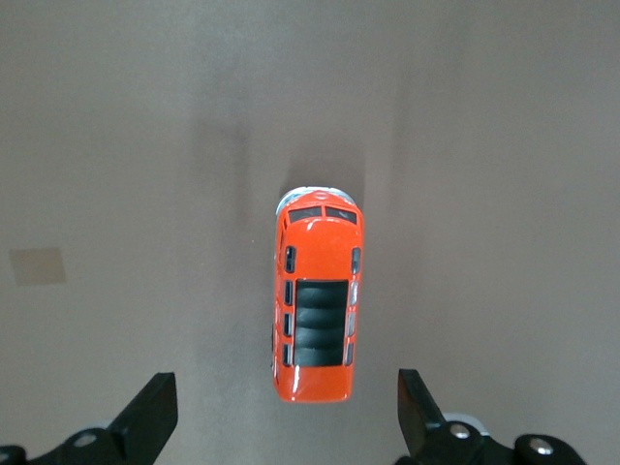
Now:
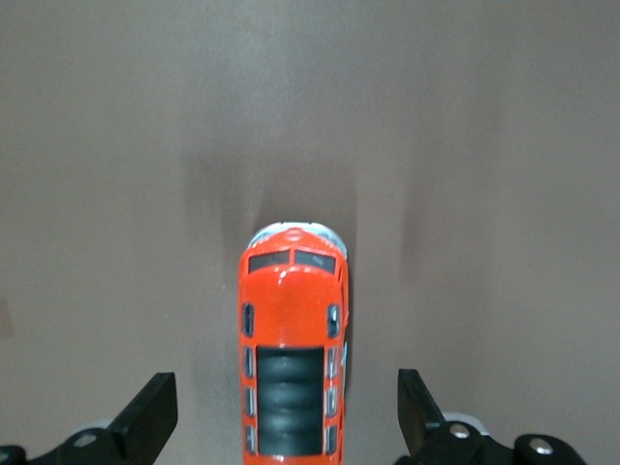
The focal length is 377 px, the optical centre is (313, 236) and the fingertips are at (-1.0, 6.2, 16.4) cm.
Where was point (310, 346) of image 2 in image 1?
[338, 279]
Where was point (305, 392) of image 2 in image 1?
[332, 316]
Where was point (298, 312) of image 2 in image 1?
[330, 253]
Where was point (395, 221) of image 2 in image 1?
[395, 188]
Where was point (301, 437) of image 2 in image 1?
[327, 351]
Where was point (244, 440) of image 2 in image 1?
[281, 355]
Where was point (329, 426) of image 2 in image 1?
[348, 343]
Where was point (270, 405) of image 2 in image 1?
[304, 326]
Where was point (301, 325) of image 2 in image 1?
[332, 263]
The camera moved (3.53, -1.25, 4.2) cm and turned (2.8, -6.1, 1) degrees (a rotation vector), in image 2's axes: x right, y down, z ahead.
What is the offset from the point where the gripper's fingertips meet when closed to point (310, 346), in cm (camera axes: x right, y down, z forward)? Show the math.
Same point in image 1: (338, 279)
Lens distortion: small
Without the rotation = (338, 279) rotated by (-2.8, 6.1, -1) degrees = (380, 298)
Shift in x = 380 - 310 = 70 px
Pixels from centre = 380 - 313 = 67 px
Depth = (focal length × move right - pixels from centre × move ahead) / shift = (377 × 3.53 - 67 × 4.2) / 70 = (1330.81 - 281.4) / 70 = 1049.41 / 70 = 15.0 cm
Right of the camera = (x - centre x) × depth / focal length = (310 - 313) × 15.0 / 377 = -0.1 cm
Down from the camera = (y - centre y) × depth / focal length = (346 - 236) × 15.0 / 377 = 4.4 cm
From the fingertips = (right, down, depth) - fingertips = (-0.1, 4.4, 15.0) - (-1.0, 6.2, 16.4) = (0.9, -1.8, -1.4) cm
If I closed now, would that point be between the fingertips? no
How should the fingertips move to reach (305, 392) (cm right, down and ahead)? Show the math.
Same point in image 1: (332, 316)
Lens distortion: small
Without the rotation = (332, 316) rotated by (-2.8, 6.1, -1) degrees = (375, 336)
Shift in x = 375 - 305 = 70 px
Pixels from centre = 375 - 313 = 62 px
Depth = (focal length × move right - pixels from centre × move ahead) / shift = (377 × 3.53 - 62 × 4.2) / 70 = (1330.81 - 260.4) / 70 = 1070.41 / 70 = 15.3 cm
Right of the camera = (x - centre x) × depth / focal length = (305 - 313) × 15.3 / 377 = -0.3 cm
Down from the camera = (y - centre y) × depth / focal length = (392 - 236) × 15.3 / 377 = 6.3 cm
From the fingertips = (right, down, depth) - fingertips = (-0.3, 6.3, 15.3) - (-1.0, 6.2, 16.4) = (0.7, 0.1, -1.1) cm
If I closed now, would that point be between the fingertips? yes
